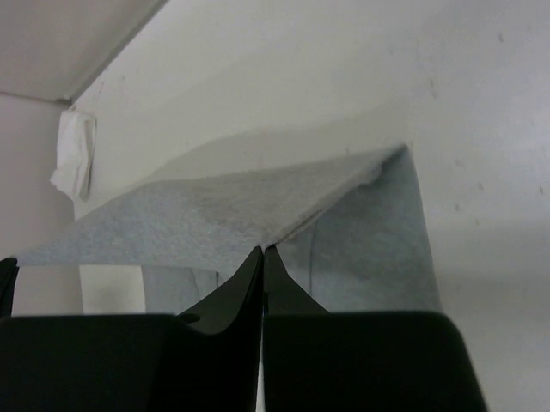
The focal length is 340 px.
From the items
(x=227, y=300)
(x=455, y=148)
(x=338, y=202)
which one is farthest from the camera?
(x=338, y=202)

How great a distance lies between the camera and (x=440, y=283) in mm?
232

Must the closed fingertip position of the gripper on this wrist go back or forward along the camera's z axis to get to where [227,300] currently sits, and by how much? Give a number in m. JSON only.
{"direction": "back", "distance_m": 0.062}

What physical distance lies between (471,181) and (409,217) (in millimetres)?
47

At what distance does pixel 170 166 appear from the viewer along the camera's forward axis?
46.3 centimetres

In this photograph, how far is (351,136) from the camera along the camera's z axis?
0.275m

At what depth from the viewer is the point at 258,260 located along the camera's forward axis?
124mm

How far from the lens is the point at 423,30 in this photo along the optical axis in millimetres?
234

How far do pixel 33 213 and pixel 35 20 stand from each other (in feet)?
1.388

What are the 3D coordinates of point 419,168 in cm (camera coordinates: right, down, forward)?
(10.2, -2.9, 23.9)

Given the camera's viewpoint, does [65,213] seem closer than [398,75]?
No

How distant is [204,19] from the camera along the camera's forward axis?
402mm

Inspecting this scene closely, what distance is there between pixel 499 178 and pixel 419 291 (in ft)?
0.303

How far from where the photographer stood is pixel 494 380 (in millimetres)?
213

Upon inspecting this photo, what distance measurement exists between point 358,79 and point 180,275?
32.4 cm

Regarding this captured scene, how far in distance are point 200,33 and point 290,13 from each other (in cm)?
14.5

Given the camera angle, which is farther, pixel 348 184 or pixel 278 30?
pixel 278 30

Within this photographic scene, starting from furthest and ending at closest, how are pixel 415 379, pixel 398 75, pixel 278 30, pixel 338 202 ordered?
1. pixel 278 30
2. pixel 338 202
3. pixel 398 75
4. pixel 415 379

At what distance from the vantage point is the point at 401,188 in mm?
248

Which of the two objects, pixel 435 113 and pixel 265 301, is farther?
pixel 435 113

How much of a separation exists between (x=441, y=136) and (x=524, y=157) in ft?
0.164

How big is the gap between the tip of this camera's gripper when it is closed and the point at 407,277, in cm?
14.3

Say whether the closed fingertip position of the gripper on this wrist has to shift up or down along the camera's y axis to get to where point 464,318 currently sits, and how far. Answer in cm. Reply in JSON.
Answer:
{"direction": "down", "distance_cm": 5.4}

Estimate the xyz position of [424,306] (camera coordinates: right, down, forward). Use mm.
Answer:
(105, 69, 238)

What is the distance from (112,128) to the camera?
0.585 metres

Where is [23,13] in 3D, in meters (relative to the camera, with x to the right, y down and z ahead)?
(-0.355, -0.275, 0.470)

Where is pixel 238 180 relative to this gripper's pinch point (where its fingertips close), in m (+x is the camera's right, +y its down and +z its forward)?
(-0.035, -0.049, 0.211)
